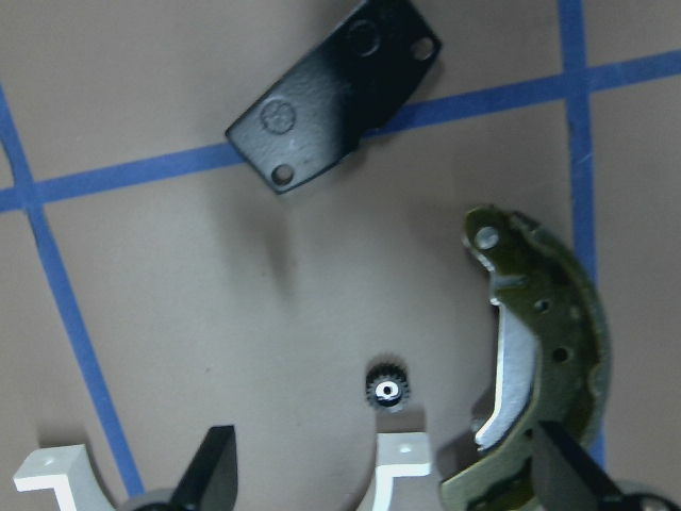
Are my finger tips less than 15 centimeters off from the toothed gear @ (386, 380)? yes
